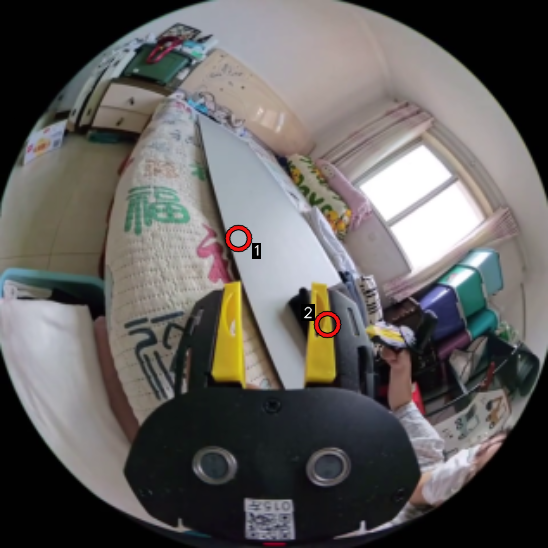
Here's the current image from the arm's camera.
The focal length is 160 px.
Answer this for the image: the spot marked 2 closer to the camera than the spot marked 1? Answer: yes
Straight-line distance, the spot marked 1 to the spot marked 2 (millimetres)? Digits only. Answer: 227
